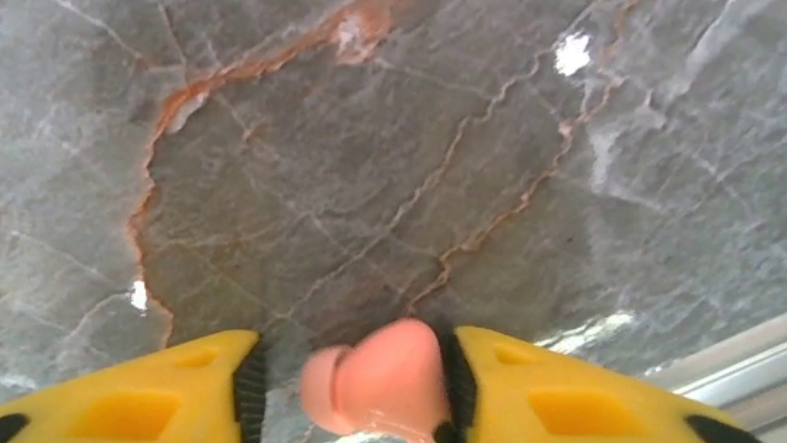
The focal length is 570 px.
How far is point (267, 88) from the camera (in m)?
0.075
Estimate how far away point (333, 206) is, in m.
0.081
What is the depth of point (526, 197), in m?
0.082
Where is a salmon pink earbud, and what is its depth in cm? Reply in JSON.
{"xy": [381, 386], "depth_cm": 8.4}
